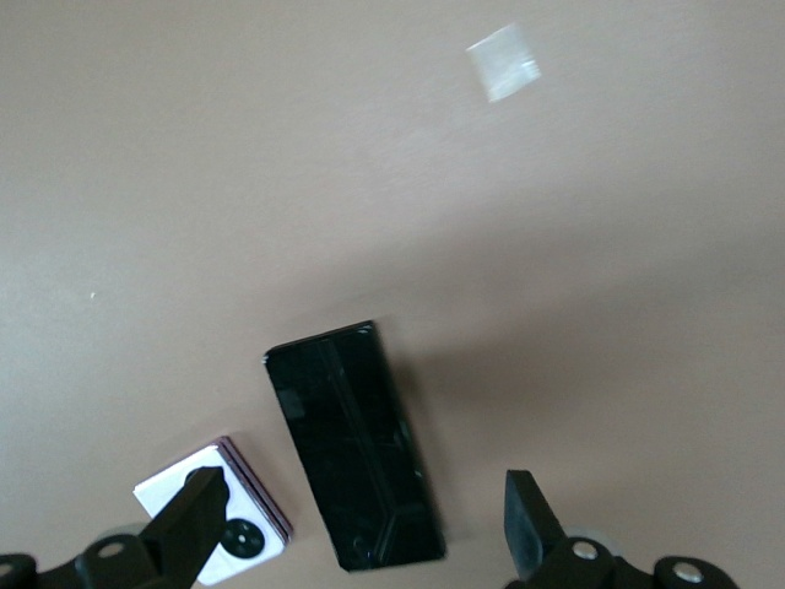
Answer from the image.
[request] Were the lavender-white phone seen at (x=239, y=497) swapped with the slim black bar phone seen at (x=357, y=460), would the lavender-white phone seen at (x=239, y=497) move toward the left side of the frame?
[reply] no
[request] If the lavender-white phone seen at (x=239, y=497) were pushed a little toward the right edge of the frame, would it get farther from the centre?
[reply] no
